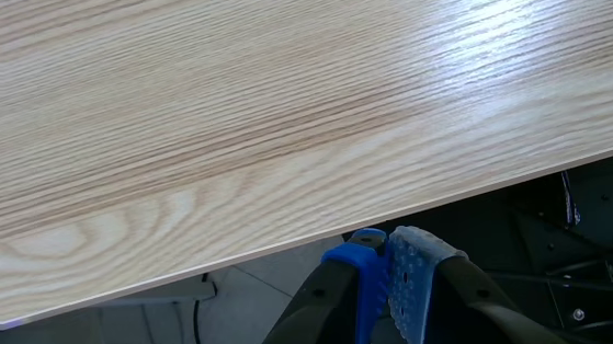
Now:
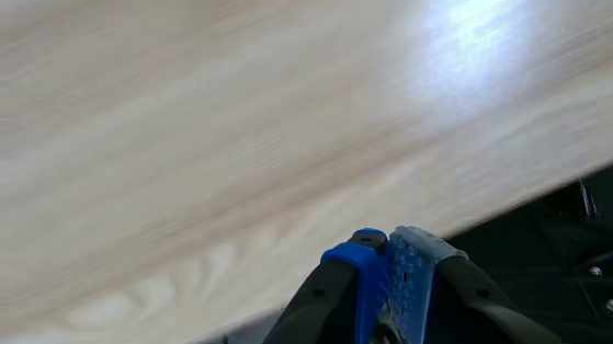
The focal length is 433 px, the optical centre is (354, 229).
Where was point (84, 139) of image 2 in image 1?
[55, 61]
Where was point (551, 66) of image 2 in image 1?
[547, 53]
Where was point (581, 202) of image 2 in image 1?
[563, 204]
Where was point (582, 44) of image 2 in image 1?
[582, 35]
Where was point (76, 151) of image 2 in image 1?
[44, 72]
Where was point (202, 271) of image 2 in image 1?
[160, 214]
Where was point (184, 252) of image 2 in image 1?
[144, 192]
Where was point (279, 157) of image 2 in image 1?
[255, 107]
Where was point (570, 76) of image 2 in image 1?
[565, 66]
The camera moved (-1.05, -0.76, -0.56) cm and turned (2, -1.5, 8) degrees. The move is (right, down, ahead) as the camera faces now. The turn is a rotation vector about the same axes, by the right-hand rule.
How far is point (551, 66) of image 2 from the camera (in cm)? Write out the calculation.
Match in image 1: (547, 53)
Lens distortion: small
Without the rotation = (547, 53) rotated by (-2, 1.5, -8) degrees = (532, 43)
Shift in y = 43 − 66 = -23 px
Pixels from centre = 43 − 229 = -186 px
Depth = (focal length × move down − pixels from centre × move ahead) ÷ shift = (433 × (-0.76) − (-186) × (-0.56)) ÷ (-23) = (-329.08 − 104.16) ÷ (-23) = -433.24 ÷ (-23) = 18.8 cm
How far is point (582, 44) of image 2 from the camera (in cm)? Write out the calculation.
Match in image 1: (582, 35)
Lens distortion: small
Without the rotation = (582, 35) rotated by (-2, 1.5, -8) degrees = (565, 20)
Shift in y = 20 − 44 = -24 px
Pixels from centre = 20 − 229 = -209 px
Depth = (focal length × move down − pixels from centre × move ahead) ÷ shift = (433 × (-0.76) − (-209) × (-0.56)) ÷ (-24) = (-329.08 − 117.04) ÷ (-24) = -446.12 ÷ (-24) = 18.6 cm
